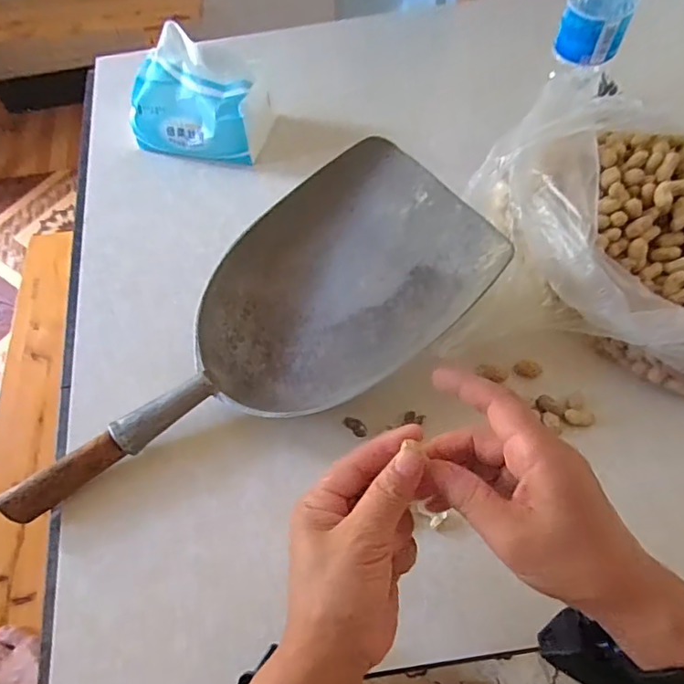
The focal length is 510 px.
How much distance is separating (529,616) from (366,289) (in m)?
0.28

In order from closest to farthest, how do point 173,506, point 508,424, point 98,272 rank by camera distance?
point 508,424, point 173,506, point 98,272

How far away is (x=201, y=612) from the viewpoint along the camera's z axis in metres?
0.33

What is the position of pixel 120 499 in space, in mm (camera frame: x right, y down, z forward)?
(-179, 127, 382)

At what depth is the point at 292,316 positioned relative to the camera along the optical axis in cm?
46.7

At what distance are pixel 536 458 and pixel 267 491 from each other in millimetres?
213

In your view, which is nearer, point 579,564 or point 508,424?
point 579,564

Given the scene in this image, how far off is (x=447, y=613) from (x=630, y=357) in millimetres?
253

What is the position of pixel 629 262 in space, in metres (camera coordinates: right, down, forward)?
(0.227, -0.057, 0.442)

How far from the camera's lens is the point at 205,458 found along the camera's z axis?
404 millimetres

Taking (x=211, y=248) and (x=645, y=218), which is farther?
(x=211, y=248)

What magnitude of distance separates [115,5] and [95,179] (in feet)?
3.32

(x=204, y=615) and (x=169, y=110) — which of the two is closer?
(x=204, y=615)

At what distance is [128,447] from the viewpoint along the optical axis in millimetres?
378

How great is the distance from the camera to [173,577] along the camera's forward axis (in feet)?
1.13

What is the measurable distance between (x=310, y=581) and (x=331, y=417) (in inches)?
7.09

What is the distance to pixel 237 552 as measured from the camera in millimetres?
357

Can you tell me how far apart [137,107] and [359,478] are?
0.49m

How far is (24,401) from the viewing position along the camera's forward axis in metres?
0.78

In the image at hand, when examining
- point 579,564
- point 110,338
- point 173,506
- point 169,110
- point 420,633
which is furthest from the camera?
point 169,110

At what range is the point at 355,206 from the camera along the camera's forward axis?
1.548ft

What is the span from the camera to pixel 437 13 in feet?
2.19

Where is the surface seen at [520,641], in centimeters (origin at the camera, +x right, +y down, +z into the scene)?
(12.1, 20.6, 32.8)
